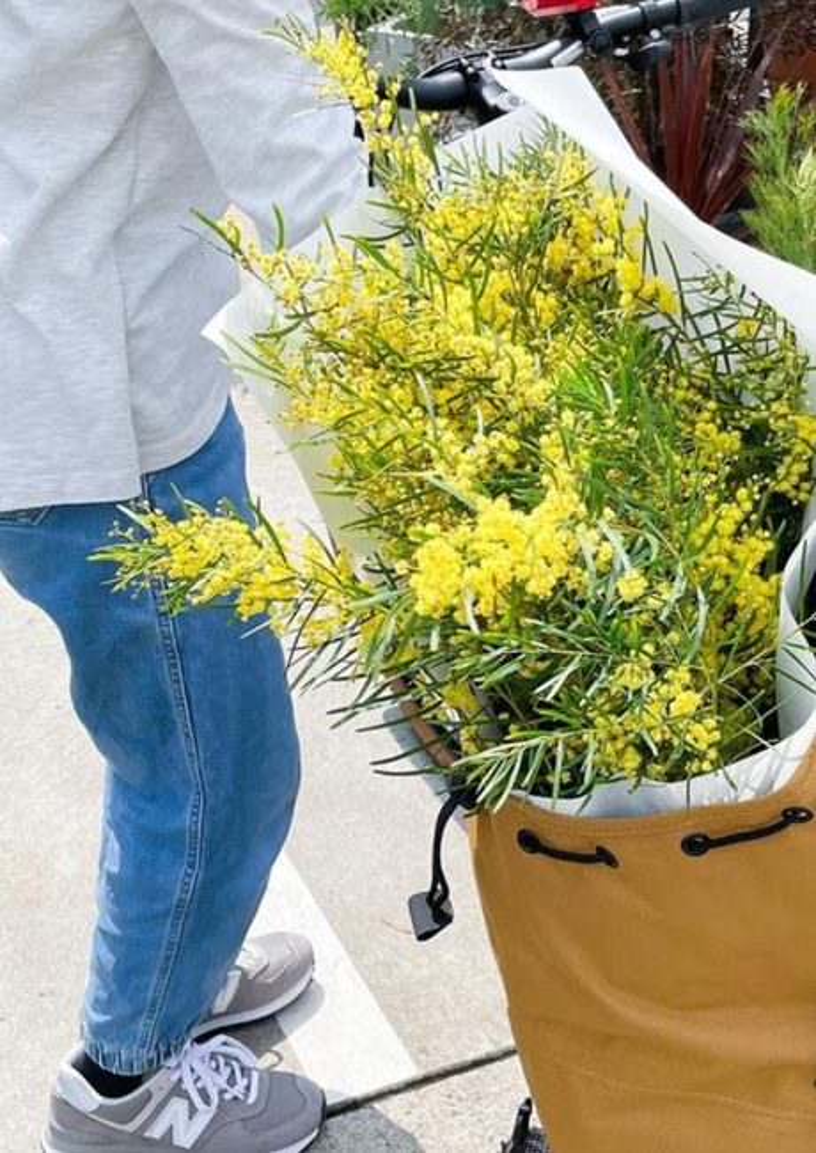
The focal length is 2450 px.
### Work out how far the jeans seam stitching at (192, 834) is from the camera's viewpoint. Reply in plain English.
About 2.66 metres.

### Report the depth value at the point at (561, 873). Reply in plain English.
Estimated at 1.91 metres.

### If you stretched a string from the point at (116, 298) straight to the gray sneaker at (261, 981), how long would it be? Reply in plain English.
That's roughly 1.06 metres.

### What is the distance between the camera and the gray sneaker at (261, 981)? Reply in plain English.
It's roughly 3.08 metres from the lens.

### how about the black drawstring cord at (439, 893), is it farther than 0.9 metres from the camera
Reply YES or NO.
YES

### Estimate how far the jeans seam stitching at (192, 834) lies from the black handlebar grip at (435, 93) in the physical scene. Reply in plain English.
Just about 0.86 metres.

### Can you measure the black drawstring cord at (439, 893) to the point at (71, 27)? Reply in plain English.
Somewhere around 0.85 metres.

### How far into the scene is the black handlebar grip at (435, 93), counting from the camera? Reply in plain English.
Roughly 2.71 metres.

